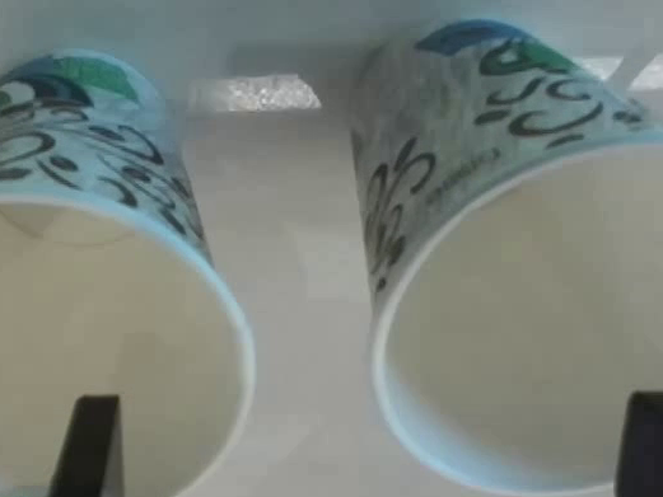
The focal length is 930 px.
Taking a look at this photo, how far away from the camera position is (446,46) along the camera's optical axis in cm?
25.2

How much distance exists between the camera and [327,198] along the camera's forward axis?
0.292 meters

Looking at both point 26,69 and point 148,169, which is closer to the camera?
point 148,169

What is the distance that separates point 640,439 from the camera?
0.159 metres

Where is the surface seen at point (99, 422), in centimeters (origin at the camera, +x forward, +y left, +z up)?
(14.0, 3.6, -2.7)

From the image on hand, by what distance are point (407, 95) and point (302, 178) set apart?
59 mm

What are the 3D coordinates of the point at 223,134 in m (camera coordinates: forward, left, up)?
(0.275, 0.032, 0.034)

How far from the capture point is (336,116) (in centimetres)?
27.8

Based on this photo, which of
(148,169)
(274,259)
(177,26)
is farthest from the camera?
(274,259)

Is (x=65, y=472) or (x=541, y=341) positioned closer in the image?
(x=65, y=472)

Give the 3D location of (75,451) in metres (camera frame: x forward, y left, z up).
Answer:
(0.130, 0.037, -0.029)

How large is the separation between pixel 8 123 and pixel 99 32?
2.56 inches

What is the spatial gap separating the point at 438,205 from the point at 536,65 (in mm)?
58

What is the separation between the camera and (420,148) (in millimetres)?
212

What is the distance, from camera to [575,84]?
0.213 m

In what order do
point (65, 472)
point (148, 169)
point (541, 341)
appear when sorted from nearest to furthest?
point (65, 472)
point (148, 169)
point (541, 341)

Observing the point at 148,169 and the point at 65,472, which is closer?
the point at 65,472

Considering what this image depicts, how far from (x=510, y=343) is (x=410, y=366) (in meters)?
0.034

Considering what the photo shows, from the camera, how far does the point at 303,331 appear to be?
320 millimetres

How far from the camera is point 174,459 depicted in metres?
0.201

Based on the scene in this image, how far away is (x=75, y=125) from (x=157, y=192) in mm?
27

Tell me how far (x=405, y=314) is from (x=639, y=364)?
5.5 cm

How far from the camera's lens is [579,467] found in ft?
0.711
